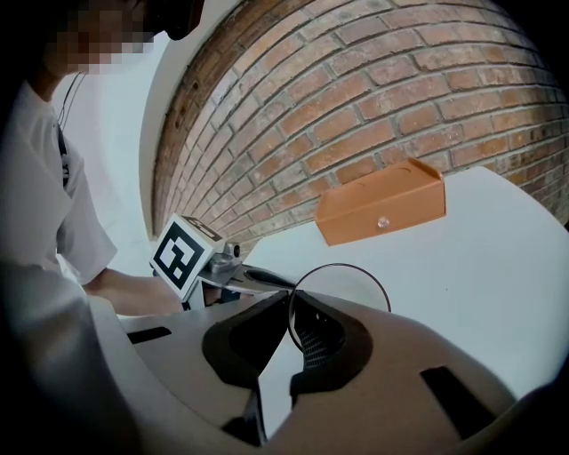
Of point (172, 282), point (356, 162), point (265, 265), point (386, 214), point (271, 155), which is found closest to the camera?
point (172, 282)

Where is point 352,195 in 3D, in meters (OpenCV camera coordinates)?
(0.138, -0.069, 0.272)

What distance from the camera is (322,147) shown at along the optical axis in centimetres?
30.1

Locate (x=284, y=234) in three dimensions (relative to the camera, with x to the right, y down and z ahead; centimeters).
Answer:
(-1.7, 2.6, 49.5)

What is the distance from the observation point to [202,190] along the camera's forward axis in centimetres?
56.4

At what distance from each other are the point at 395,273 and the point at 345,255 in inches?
3.93

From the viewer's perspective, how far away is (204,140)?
39.9 cm

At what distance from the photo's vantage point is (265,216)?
0.51 meters

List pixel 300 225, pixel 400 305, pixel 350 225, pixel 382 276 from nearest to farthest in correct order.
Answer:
pixel 400 305 → pixel 382 276 → pixel 350 225 → pixel 300 225

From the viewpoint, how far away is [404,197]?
0.17 m

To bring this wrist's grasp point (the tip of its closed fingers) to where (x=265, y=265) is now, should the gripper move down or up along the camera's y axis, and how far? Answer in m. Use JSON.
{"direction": "down", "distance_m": 0.063}

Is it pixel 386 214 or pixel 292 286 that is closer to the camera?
pixel 292 286

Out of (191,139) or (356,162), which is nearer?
(356,162)

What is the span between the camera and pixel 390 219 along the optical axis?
0.20 metres

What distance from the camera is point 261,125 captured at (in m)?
0.31

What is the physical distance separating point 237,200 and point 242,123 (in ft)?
0.93

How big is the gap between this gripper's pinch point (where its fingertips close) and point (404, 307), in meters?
0.15

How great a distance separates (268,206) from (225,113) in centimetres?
34.1

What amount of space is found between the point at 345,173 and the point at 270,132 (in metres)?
0.23

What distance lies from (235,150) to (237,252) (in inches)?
14.39

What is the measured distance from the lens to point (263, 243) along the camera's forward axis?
54.2cm

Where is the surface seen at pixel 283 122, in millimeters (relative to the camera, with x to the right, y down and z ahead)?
(-14, -268, 292)

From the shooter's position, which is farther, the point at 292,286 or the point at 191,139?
the point at 191,139

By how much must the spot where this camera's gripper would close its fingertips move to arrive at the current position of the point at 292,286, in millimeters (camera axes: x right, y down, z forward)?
(12, 28, 67)

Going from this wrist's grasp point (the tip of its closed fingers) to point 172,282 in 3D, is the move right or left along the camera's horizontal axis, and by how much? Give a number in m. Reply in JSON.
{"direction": "left", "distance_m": 0.108}

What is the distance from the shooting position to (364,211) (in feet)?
0.71

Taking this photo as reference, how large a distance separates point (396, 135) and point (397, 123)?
0.087 feet
